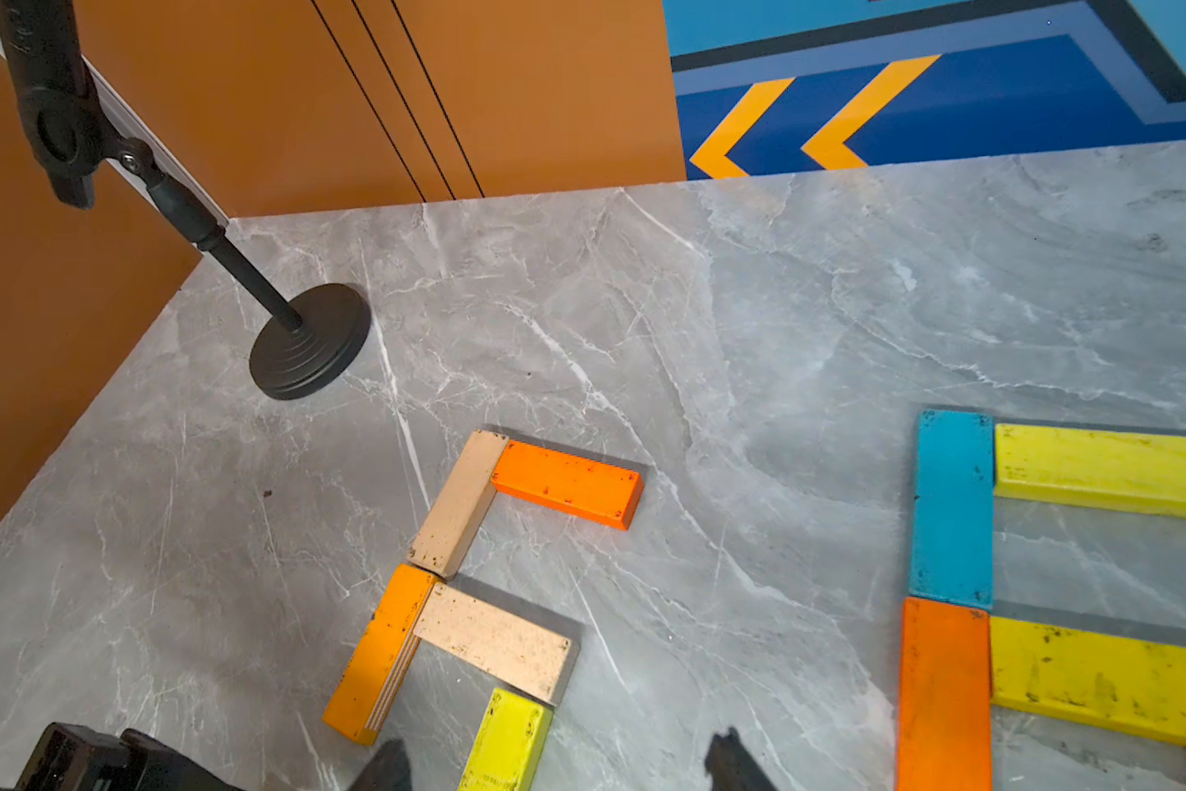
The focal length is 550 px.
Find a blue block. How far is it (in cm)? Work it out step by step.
Position in the image: (953, 512)
Edge pixels: (950, 603), (958, 412)
Apparent size = sqrt((958 - 950)^2 + (603 - 412)^2) = 191 px
Real size: about 8.8 cm
Depth = focal length * real size / apparent size = 550 * 8.8 / 191 = 25.3 cm
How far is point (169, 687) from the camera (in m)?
0.36
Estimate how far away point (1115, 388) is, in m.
0.26
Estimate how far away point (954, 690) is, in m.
0.21
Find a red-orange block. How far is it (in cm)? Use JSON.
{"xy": [942, 751], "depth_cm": 20.7}
